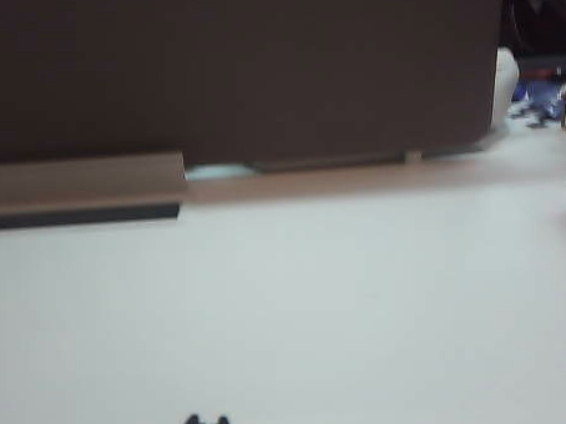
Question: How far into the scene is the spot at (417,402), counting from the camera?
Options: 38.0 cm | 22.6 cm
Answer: 38.0 cm

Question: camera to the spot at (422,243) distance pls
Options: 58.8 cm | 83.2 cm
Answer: 58.8 cm

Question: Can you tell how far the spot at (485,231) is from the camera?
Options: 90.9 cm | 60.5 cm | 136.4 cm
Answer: 60.5 cm

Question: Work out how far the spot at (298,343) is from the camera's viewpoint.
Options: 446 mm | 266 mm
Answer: 446 mm

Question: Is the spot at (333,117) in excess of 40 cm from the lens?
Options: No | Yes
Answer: Yes

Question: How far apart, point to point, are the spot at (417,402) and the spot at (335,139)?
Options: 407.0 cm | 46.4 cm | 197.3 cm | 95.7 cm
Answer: 46.4 cm

